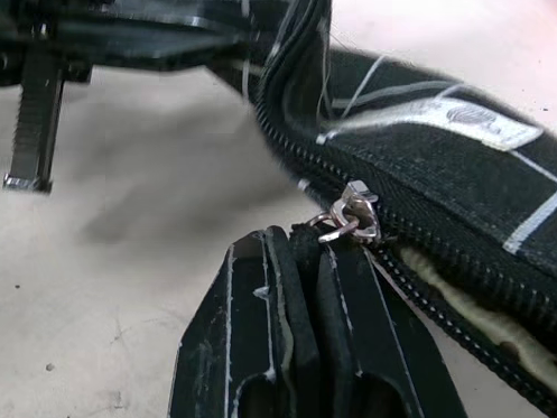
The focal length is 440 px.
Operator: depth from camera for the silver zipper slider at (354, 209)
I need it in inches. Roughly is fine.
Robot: 3 in
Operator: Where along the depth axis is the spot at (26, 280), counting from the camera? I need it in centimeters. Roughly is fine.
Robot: 16 cm
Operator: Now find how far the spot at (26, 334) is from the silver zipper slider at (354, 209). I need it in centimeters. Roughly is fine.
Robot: 13 cm
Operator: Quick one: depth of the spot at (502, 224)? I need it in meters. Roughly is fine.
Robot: 0.08 m
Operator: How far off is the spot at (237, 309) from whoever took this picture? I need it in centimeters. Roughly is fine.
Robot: 7 cm
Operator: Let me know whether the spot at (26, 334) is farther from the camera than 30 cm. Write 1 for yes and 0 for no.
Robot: 0
